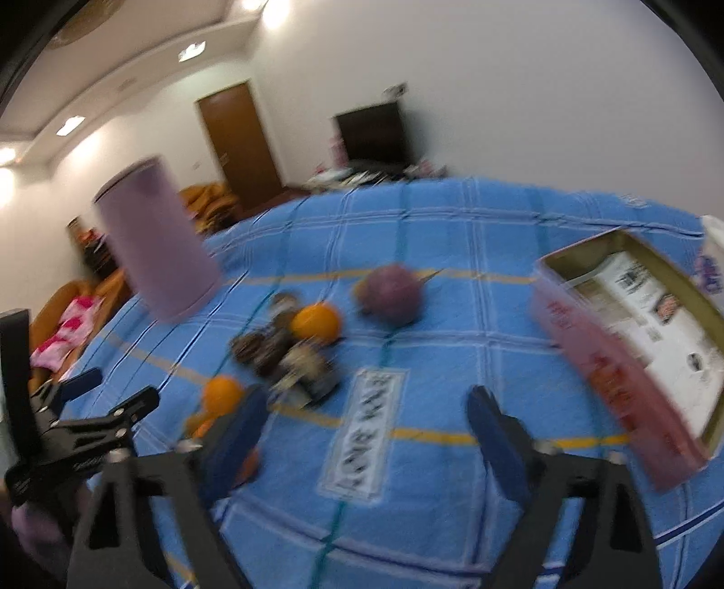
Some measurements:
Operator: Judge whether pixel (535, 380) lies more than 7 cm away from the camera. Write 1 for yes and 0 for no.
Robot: 1
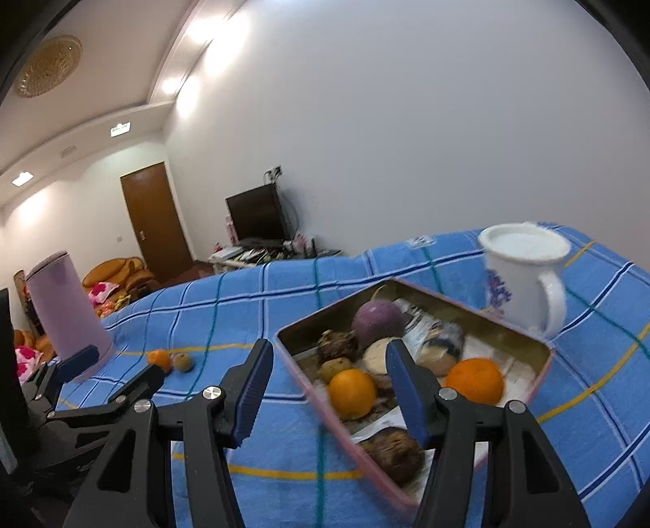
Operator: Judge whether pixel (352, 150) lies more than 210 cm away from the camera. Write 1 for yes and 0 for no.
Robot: 0
